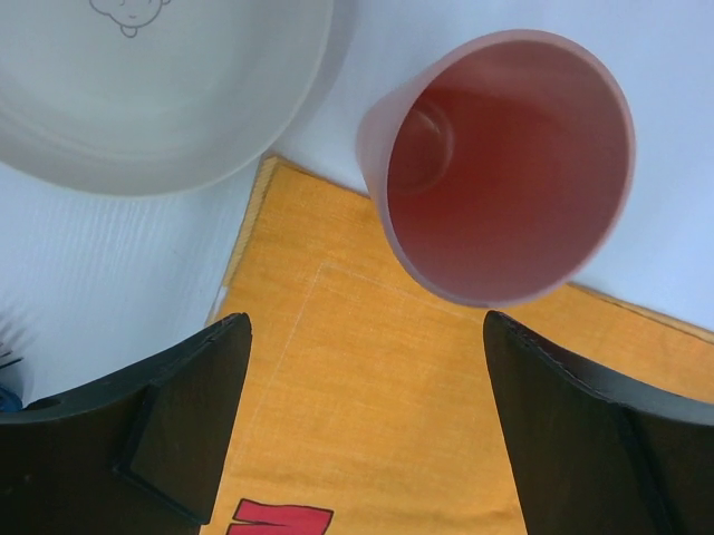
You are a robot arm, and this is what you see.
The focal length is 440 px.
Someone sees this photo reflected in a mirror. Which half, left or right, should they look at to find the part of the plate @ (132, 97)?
right

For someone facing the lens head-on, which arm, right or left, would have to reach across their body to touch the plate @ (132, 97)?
left

